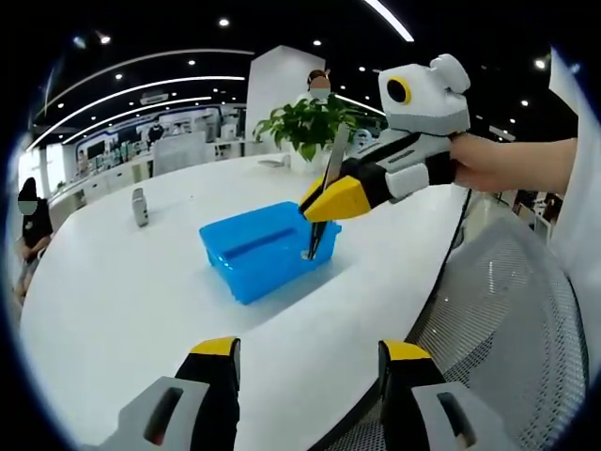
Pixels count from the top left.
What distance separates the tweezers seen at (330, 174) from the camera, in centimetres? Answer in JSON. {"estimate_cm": 14.7}
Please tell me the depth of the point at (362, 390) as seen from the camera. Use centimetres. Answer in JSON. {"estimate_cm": 13.9}
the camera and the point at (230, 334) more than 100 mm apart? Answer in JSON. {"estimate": true}
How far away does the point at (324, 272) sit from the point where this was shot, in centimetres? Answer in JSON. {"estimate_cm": 27.4}
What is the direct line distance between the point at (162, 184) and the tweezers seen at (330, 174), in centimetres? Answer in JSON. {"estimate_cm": 78.7}
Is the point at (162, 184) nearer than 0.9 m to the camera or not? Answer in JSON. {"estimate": true}
